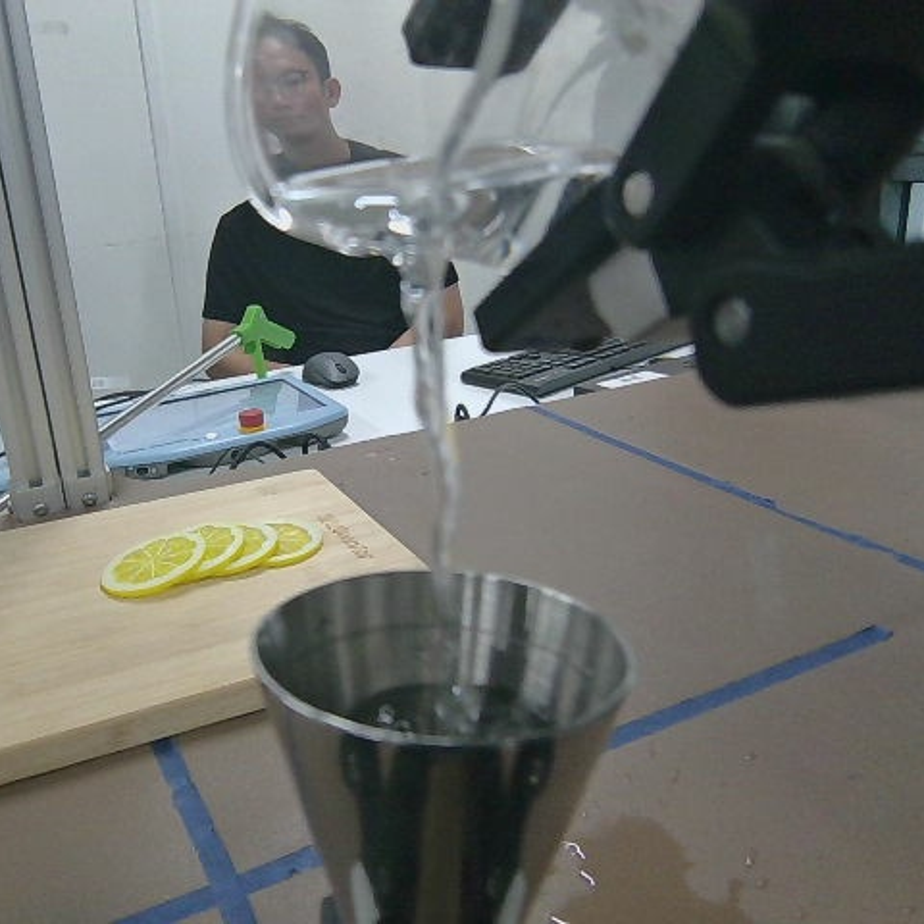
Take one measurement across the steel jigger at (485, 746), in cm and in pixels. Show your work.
Real span ≈ 3.8 cm
Endpoints: (282, 746), (605, 746)
Span in pixels = 605 - 282 = 323 px
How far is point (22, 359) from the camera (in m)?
0.579
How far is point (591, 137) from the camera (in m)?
0.103
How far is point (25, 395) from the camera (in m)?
0.586
